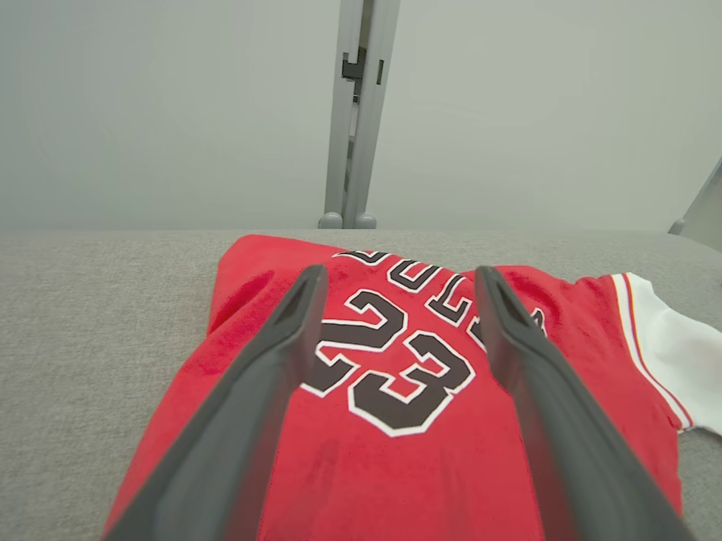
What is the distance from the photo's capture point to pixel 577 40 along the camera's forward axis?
1.913 ft

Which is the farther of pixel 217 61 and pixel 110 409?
pixel 217 61

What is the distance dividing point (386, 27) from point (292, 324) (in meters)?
0.558

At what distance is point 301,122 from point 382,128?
0.434 ft

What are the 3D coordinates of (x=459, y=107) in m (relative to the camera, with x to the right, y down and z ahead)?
(0.169, -0.279, 0.604)

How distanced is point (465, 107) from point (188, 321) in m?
0.562

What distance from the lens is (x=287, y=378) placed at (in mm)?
80

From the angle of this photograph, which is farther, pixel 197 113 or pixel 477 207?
pixel 477 207

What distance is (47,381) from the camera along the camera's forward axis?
194 mm

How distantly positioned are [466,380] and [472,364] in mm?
13

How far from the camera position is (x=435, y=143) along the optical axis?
2.076 feet

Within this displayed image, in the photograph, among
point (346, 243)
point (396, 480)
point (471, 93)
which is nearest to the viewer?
point (396, 480)

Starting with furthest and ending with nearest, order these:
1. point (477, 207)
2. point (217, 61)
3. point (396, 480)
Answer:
point (477, 207), point (217, 61), point (396, 480)

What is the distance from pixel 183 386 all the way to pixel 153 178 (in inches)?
18.81

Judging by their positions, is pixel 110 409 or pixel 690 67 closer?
pixel 110 409

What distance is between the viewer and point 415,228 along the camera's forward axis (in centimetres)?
72.9

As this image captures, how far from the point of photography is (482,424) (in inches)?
6.98

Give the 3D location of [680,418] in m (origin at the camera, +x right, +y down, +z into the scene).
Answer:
(0.197, 0.093, 0.208)

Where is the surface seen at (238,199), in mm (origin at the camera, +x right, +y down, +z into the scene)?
(-195, -116, 606)

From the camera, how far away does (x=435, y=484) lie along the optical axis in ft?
0.499

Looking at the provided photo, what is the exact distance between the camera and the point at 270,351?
78 millimetres

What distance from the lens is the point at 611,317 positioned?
252 millimetres

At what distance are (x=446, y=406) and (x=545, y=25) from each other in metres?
0.655
